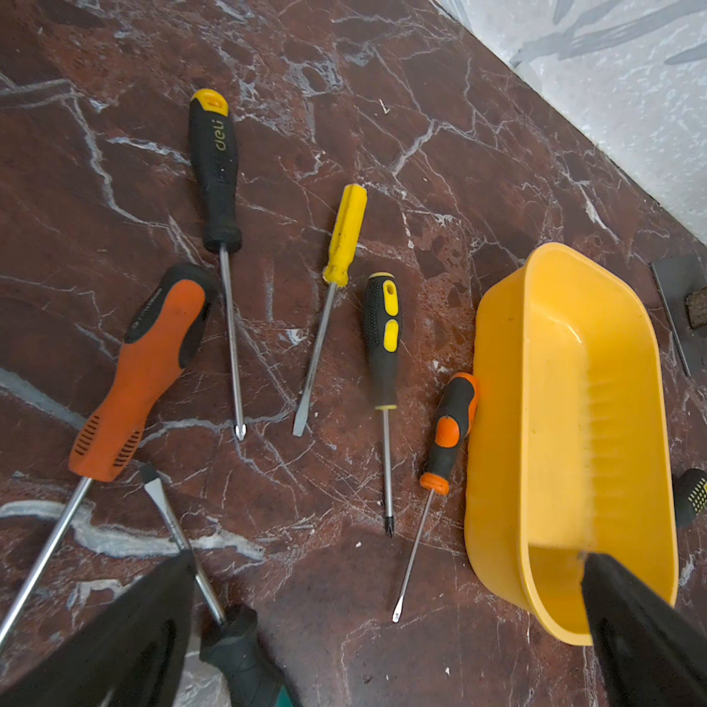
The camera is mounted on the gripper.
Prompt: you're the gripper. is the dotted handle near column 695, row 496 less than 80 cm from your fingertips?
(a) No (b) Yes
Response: b

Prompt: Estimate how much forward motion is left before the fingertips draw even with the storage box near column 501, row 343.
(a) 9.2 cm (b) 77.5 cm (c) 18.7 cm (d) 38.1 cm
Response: c

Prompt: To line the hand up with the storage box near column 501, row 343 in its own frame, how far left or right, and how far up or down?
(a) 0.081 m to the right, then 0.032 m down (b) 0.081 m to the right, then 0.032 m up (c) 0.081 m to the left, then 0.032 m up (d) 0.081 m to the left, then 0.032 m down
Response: a

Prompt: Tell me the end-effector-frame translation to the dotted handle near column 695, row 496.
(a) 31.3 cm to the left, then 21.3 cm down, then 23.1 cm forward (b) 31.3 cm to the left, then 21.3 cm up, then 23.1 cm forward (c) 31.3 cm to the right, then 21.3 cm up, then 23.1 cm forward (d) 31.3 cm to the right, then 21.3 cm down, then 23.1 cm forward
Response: d

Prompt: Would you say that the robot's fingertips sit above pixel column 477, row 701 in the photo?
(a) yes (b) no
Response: a

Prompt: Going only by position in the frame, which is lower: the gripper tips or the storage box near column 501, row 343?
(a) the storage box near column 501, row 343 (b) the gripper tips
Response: b

